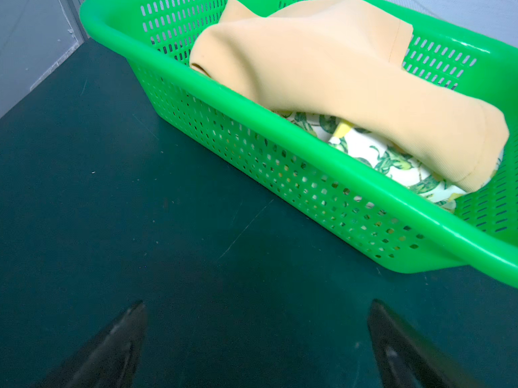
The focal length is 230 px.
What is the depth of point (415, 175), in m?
0.154
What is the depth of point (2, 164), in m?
0.206
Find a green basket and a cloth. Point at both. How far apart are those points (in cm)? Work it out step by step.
Green basket: at (511, 232), depth ≈ 12.9 cm
Cloth: at (314, 58), depth ≈ 14.8 cm
Offset in the image plane ≈ 15.0 cm
Depth offset = 14.8 - 12.9 = 1.9 cm
Straight-line distance = √(offset in the image plane² + depth offset²) = √(15.0² + 1.9²) = 15.1 cm
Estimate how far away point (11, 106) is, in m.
0.277
